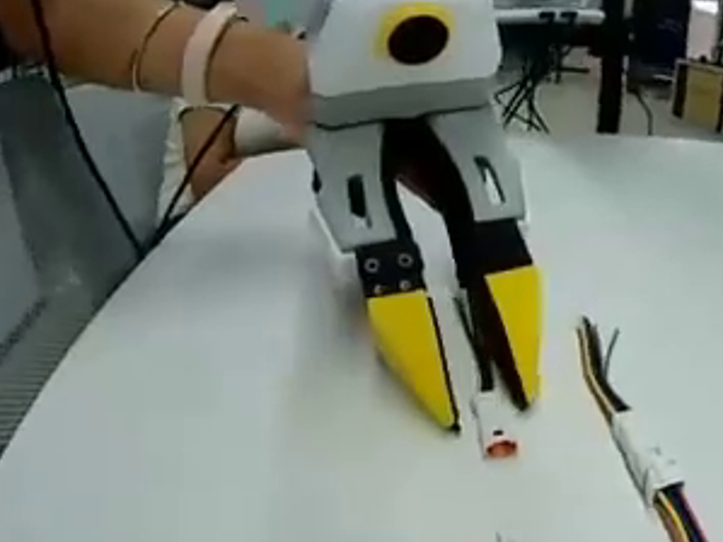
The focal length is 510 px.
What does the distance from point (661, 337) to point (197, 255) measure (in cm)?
28.9

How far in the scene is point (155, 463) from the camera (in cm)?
17.1

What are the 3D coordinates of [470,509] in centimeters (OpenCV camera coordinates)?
(2.9, 6.9, 13.4)

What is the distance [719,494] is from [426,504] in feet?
0.30

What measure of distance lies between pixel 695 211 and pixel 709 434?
242 mm

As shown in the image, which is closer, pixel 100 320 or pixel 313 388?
pixel 313 388

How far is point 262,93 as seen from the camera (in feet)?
0.83

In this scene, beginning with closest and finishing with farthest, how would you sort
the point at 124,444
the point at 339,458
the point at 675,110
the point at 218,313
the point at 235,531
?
the point at 235,531
the point at 339,458
the point at 124,444
the point at 218,313
the point at 675,110

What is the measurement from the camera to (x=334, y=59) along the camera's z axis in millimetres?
185

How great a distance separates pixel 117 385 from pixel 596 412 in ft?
0.69

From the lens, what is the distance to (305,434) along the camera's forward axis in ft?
0.57

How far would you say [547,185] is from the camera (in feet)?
1.27

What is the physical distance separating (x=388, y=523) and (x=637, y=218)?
0.902 ft

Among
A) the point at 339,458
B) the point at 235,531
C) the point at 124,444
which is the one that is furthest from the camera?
the point at 124,444

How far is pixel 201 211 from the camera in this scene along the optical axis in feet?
1.41

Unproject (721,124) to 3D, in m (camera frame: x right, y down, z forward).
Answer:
(3.113, -1.471, 3.640)

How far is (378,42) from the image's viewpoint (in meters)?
0.18

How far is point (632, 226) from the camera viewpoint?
29.8 cm

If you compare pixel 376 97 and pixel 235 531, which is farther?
pixel 376 97

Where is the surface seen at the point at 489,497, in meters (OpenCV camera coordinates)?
(0.036, 0.067, 0.136)

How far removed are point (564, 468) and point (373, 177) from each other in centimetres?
12.9

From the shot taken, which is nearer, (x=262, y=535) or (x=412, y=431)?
(x=262, y=535)

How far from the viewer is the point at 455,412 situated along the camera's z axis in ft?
0.55
